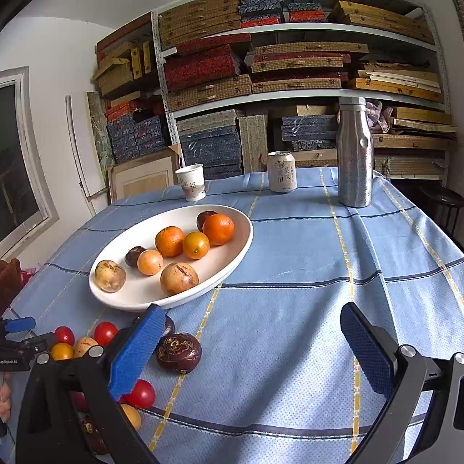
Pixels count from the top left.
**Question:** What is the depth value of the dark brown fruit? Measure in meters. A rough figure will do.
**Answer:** About 0.16m

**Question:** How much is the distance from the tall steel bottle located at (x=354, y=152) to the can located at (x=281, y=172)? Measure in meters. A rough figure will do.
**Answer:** About 0.17m

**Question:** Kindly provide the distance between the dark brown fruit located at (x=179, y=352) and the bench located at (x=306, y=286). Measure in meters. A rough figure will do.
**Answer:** About 0.15m

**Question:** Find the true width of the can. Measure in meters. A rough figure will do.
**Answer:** About 0.06m

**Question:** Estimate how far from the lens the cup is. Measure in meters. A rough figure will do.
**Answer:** About 0.51m

